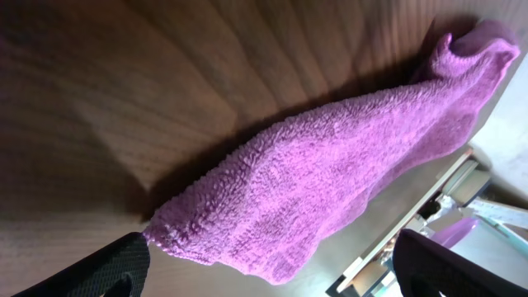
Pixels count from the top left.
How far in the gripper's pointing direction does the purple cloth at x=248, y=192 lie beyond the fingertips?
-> 1.0 in
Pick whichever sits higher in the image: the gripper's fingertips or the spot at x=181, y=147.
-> the spot at x=181, y=147
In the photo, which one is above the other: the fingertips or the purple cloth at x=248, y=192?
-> the purple cloth at x=248, y=192
